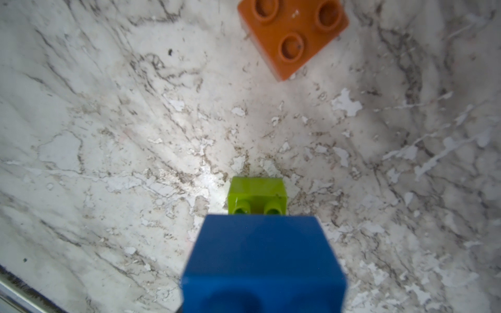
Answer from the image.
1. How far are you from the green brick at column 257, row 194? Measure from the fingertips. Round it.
0.03 meters
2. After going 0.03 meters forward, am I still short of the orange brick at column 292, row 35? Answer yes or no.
No
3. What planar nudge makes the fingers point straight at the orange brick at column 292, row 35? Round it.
Right by 0.01 meters, up by 0.10 meters
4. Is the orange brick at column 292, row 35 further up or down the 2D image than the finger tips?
Up
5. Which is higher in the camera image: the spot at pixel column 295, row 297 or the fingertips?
The fingertips
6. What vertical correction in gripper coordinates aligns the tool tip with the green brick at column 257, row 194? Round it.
Up by 0.03 meters
